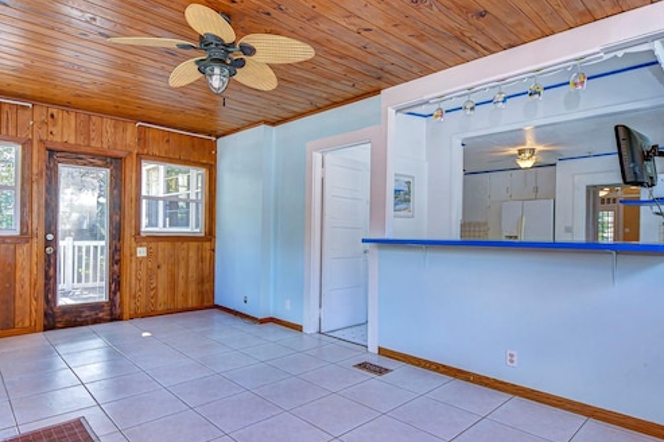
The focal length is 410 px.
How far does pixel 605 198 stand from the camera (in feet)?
21.1

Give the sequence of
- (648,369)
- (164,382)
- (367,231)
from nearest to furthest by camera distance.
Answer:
(648,369) → (164,382) → (367,231)

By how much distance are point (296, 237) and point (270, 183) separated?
0.83 meters

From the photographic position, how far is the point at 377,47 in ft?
10.2

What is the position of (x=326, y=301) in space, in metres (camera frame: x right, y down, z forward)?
(-0.08, 0.94, 4.85)

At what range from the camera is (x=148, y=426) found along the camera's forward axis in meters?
2.44

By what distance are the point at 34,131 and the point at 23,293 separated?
70.5 inches

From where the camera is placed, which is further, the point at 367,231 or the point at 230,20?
the point at 367,231

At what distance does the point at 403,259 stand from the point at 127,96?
328 centimetres

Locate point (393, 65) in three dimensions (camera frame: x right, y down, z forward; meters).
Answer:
(0.51, -1.30, 3.44)

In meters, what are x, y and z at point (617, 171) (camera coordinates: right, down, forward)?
(3.80, -0.66, 5.71)

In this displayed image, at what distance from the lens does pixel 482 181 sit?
773 centimetres

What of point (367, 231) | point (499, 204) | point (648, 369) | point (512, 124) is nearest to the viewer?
point (648, 369)

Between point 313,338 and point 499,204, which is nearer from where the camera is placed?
point 313,338

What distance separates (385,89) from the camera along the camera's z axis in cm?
399

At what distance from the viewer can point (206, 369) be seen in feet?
11.3

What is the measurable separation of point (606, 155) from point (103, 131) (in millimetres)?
6651

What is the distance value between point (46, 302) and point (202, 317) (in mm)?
1817

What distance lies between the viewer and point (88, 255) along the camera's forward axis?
15.9 ft

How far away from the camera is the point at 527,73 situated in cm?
313

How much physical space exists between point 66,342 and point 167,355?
123 centimetres

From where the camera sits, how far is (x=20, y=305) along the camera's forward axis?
169 inches

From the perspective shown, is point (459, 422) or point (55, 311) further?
point (55, 311)
